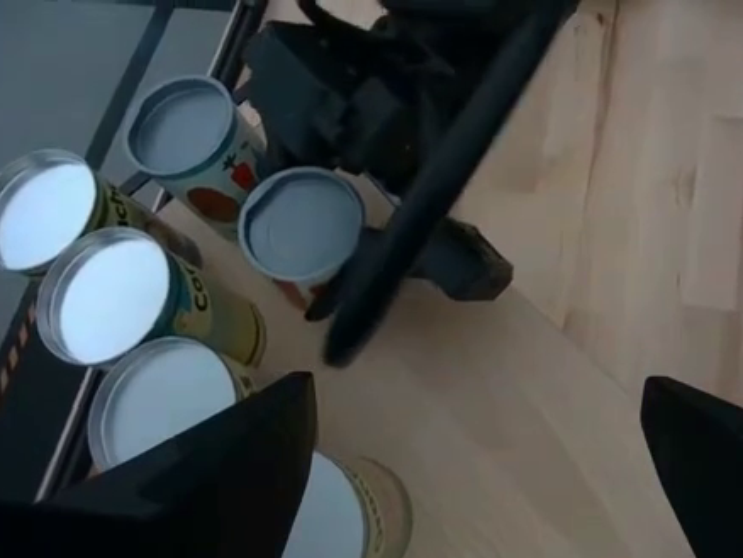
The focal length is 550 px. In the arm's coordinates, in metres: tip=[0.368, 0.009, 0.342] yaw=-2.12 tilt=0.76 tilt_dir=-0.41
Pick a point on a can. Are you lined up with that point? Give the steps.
Can: pixel (51, 200)
Where the gripper would land if lowered straight down: (512, 490)
Offset right in the picture ~ -0.218 m
Offset up in the picture ~ 0.129 m
Picture right, in the arm's axes = (cos(yaw), sin(yaw)) = (cos(-2.12), sin(-2.12)) = (-0.522, -0.853)
Picture up, in the arm's axes = (-sin(yaw), cos(yaw)) = (0.853, -0.522)
Move = offset right * picture right + offset up * picture up = -0.218 * (-0.522, -0.853) + 0.129 * (0.853, -0.522) = (0.224, 0.119) m
Goal = tip + move = (0.368, 0.009) + (0.224, 0.119) = (0.592, 0.128) m
Length of the move = sqrt(0.224**2 + 0.119**2) = 0.254 m
Lined up (within 0.02 m)? 0.254 >= 0.02, so no
